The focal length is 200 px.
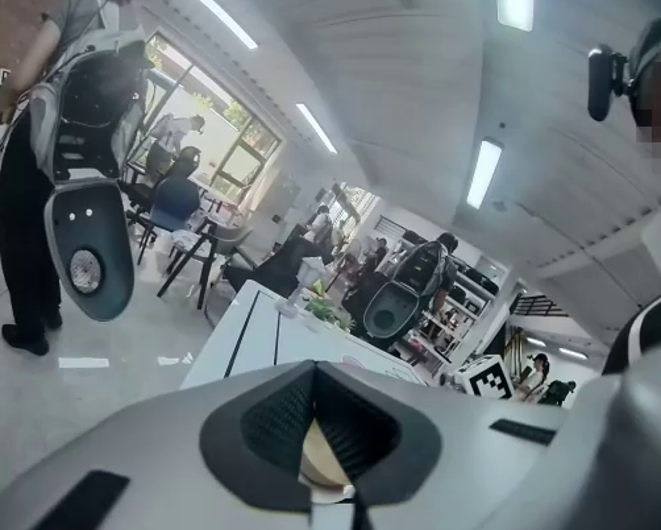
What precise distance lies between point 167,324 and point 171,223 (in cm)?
94.5

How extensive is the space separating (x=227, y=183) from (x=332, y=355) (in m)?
4.68

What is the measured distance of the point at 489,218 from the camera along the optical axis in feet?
8.90

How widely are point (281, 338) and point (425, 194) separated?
12.519 ft

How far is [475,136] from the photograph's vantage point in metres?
1.62

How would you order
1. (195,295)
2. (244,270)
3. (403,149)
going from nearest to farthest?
(244,270) < (195,295) < (403,149)

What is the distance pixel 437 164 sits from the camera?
251.1cm

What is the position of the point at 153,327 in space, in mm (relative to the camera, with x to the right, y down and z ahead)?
(-1145, 411, 978)

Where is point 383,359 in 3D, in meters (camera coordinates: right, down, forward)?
(0.208, 0.358, 0.712)

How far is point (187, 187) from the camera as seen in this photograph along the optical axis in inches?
62.35

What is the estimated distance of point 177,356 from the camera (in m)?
0.95

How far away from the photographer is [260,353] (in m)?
0.34

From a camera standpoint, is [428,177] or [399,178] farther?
[399,178]

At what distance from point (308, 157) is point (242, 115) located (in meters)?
1.90

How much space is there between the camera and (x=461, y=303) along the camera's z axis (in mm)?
3007

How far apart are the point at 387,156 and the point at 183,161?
298.4 centimetres

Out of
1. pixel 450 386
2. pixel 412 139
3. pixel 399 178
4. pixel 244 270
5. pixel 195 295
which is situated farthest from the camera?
pixel 399 178

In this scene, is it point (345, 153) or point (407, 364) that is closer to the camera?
point (407, 364)

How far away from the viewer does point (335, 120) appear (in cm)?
275.8

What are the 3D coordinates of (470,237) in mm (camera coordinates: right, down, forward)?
(2762, -531, 3523)

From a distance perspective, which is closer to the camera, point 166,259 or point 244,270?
point 244,270

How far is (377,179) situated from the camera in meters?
4.14

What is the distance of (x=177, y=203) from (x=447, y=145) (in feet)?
10.12
